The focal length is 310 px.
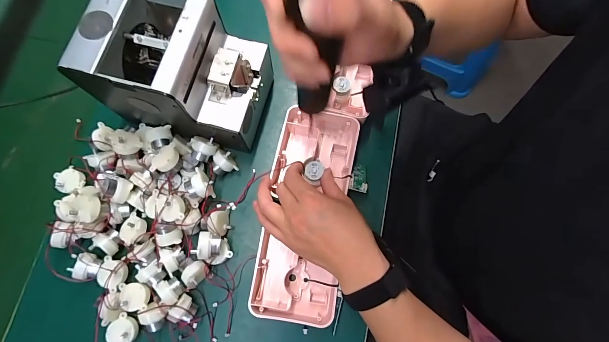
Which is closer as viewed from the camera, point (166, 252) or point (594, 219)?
point (166, 252)

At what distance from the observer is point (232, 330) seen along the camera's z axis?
382mm

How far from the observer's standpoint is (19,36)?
0.501 m

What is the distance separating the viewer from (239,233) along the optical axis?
416 millimetres

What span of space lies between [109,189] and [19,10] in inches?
15.53

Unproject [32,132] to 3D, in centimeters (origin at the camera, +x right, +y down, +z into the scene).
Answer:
(-40.5, -5.8, 45.8)

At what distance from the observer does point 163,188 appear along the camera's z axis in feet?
1.302

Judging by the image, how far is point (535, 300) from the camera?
0.443 meters

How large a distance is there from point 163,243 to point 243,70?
23.4cm

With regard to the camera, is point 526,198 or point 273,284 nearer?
point 273,284

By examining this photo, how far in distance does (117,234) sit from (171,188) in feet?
0.290

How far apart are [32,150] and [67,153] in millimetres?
51

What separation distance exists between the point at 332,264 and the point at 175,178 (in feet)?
0.759

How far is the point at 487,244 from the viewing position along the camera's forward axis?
0.498m

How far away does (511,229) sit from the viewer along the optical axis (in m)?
0.494

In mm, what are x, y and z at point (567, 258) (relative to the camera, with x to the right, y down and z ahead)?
(388, 130, 453)

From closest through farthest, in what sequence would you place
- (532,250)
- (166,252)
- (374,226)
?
(166,252) → (374,226) → (532,250)

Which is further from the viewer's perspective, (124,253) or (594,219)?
(594,219)

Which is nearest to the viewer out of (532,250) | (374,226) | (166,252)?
(166,252)

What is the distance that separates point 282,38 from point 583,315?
526 mm

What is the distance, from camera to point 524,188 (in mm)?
497

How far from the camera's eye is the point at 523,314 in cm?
43.6

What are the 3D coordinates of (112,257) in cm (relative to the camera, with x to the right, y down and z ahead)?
(-24.0, 10.8, 38.3)
